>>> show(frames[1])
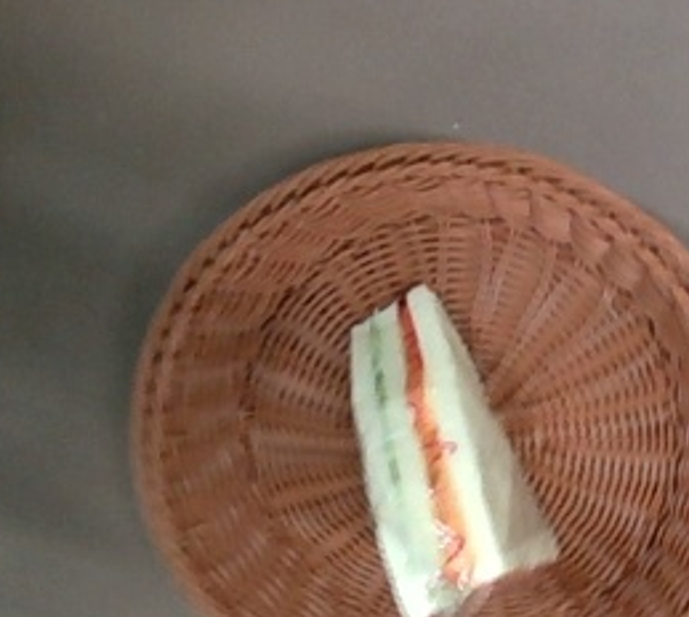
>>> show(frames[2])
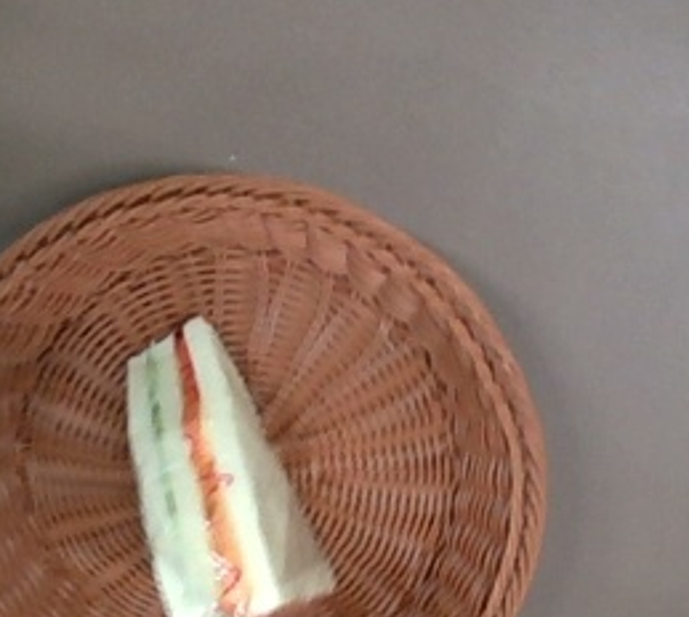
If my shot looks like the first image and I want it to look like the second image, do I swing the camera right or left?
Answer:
right
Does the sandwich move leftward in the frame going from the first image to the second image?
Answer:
yes
